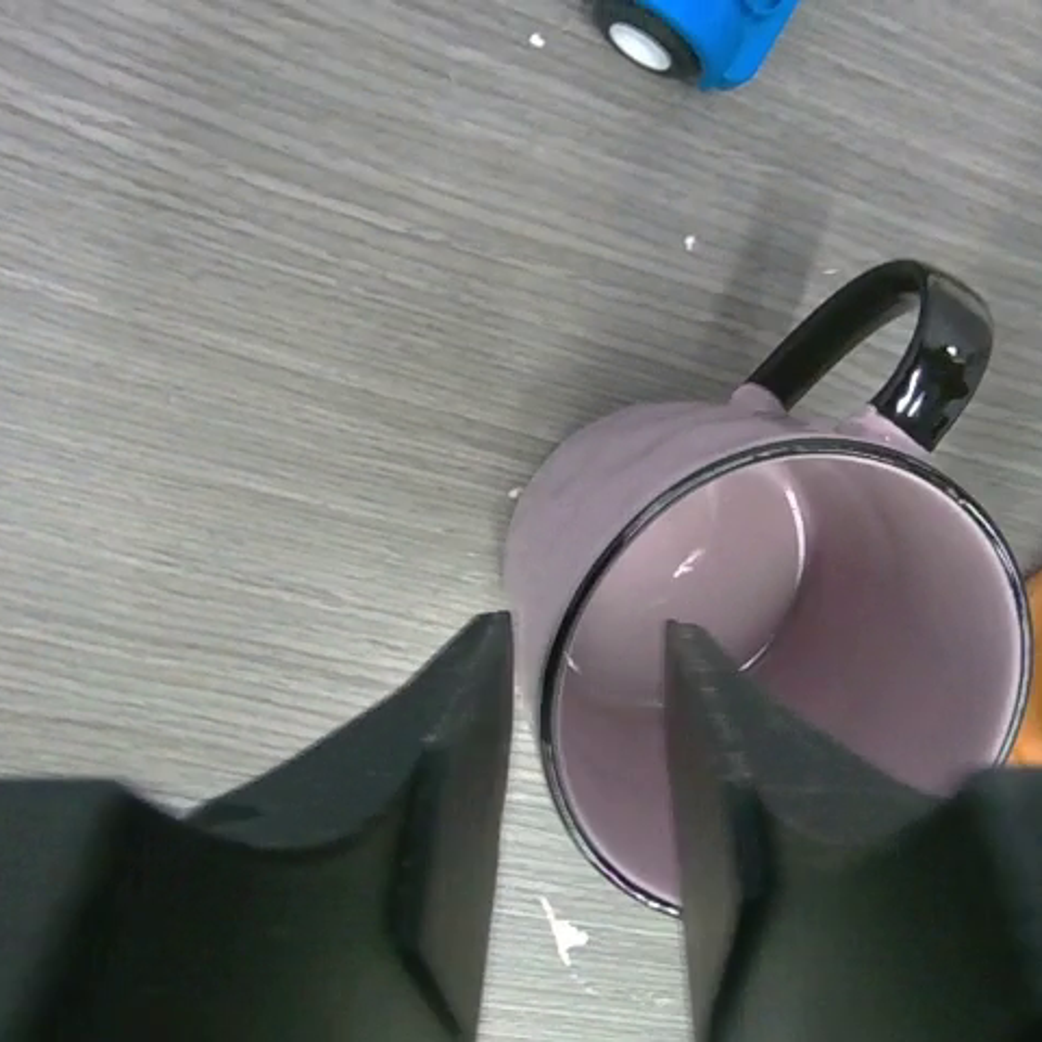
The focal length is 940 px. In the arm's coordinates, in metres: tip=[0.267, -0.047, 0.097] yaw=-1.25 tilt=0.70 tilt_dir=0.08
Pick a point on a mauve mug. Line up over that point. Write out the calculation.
Mauve mug: pixel (854, 606)
Going straight down, the gripper lands at: (581, 639)
Offset right in the picture ~ 0.074 m
Offset up in the picture ~ -0.013 m (measured in the arm's xy plane; from this camera angle, the point appears above the landing spot)
Picture right, in the arm's axes = (cos(yaw), sin(yaw)) = (cos(-1.25), sin(-1.25)) = (0.315, -0.949)
Picture up, in the arm's axes = (-sin(yaw), cos(yaw)) = (0.949, 0.315)
Move = offset right * picture right + offset up * picture up = 0.074 * (0.315, -0.949) + (-0.013) * (0.949, 0.315) = (0.011, -0.074) m
Goal = tip + move = (0.267, -0.047) + (0.011, -0.074) = (0.278, -0.121) m
Distance to move = sqrt(0.011**2 + (-0.074)**2) = 0.075 m
Already lined up (within 0.02 m)? 0.075 >= 0.02, so no
